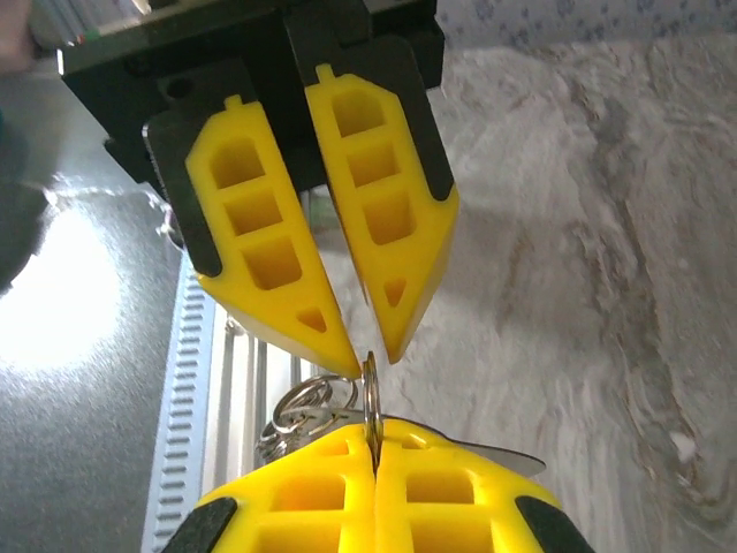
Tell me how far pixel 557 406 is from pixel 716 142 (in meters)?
0.393

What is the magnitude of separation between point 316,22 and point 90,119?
0.571 m

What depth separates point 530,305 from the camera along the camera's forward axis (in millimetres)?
418

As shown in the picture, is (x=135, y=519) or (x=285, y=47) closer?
(x=285, y=47)

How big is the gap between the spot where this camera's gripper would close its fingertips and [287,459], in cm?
2.3

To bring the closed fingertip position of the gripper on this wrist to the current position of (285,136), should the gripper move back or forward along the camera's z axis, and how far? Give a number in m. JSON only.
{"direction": "forward", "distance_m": 0.044}

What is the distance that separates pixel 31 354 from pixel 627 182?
2.029 feet

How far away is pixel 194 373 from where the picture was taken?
39.0cm

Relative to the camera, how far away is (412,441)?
8.3cm

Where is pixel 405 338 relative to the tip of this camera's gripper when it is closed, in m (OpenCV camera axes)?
(0.007, -0.022, 0.006)

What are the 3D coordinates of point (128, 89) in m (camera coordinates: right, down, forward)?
(-0.058, -0.045, 0.106)

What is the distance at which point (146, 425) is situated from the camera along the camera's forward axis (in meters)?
0.369

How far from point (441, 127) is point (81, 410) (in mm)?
468

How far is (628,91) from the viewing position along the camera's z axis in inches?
22.25

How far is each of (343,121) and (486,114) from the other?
49.3 centimetres

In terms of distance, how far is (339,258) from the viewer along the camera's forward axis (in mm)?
446

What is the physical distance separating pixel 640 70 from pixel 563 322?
0.401 metres

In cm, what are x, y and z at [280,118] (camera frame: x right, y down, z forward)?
(-2.6, -4.6, 13.0)

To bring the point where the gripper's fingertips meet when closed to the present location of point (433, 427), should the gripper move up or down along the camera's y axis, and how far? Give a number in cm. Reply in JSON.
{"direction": "down", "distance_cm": 8.7}

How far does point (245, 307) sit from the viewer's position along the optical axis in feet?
0.308

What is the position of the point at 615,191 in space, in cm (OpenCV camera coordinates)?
(26.6, -9.2, 48.4)

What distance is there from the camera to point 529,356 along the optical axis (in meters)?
0.394

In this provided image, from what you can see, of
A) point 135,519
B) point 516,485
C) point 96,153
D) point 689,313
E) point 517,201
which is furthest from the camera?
point 96,153

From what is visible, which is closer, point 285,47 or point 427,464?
point 427,464

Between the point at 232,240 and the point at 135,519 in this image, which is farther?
the point at 135,519

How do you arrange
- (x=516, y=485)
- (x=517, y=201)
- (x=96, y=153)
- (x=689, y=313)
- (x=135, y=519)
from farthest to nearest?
1. (x=96, y=153)
2. (x=517, y=201)
3. (x=689, y=313)
4. (x=135, y=519)
5. (x=516, y=485)

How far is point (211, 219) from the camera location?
95 mm
